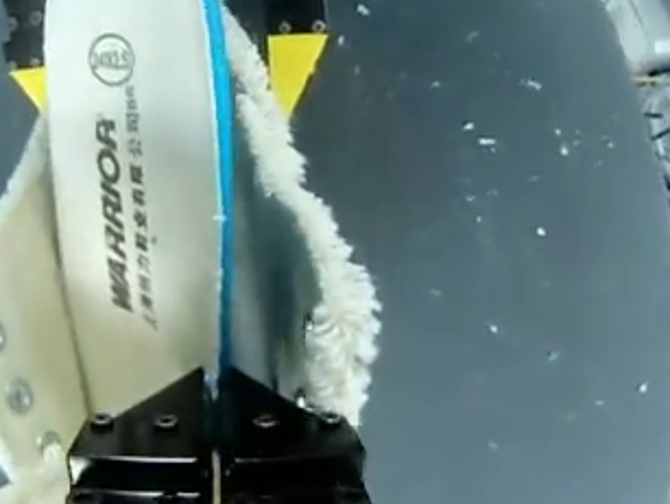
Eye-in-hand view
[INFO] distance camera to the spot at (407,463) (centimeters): 18.2
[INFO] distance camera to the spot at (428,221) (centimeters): 18.1
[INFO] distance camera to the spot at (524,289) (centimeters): 18.4
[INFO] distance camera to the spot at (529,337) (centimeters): 18.5
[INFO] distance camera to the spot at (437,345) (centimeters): 18.2
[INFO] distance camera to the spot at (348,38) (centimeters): 17.9
